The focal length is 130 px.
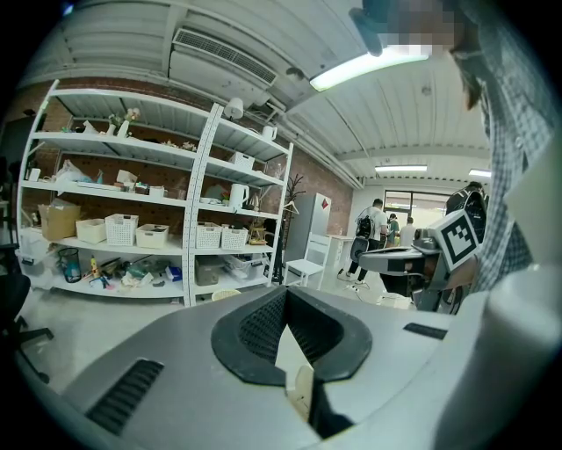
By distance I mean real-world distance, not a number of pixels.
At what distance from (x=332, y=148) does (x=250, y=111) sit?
2.162 m

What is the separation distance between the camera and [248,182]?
1.871m

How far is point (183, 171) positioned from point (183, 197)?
567 millimetres

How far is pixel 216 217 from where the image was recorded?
174.7 cm

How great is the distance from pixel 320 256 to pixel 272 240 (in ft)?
4.113

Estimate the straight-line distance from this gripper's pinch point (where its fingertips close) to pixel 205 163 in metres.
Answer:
1.303

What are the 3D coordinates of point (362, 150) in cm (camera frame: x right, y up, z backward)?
(192.0, 180.9, -268.2)

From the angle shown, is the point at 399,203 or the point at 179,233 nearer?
the point at 179,233

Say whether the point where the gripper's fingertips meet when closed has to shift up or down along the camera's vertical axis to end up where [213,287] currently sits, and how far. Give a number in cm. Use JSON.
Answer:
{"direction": "down", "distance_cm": 61.7}

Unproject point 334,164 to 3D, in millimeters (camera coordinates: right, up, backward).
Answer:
(1285, 1519, -3028)

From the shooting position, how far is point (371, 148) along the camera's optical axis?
2.463m

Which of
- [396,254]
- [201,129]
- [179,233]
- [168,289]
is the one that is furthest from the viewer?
[179,233]

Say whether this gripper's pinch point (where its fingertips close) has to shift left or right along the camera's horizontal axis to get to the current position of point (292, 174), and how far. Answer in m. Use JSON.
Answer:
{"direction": "right", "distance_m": 0.201}

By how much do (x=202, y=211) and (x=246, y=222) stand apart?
0.682 metres

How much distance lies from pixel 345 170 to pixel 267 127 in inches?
102.65

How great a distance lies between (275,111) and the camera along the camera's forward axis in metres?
1.611

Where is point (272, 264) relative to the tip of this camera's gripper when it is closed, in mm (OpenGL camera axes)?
(-139, -469, -1610)

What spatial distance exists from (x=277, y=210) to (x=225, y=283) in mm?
1558

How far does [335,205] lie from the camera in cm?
392.4

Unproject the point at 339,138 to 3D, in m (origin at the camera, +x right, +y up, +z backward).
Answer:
(1.235, 1.899, -2.463)

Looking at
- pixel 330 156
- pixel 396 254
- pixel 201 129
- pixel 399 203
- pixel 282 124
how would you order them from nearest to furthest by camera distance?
pixel 396 254, pixel 201 129, pixel 282 124, pixel 330 156, pixel 399 203

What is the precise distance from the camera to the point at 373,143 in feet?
7.483

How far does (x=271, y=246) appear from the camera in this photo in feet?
5.989

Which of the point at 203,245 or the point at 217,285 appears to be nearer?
the point at 203,245

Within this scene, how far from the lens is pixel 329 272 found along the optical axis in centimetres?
275.4

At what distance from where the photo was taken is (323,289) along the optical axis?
1957 mm

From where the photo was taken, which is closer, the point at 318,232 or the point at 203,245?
the point at 203,245
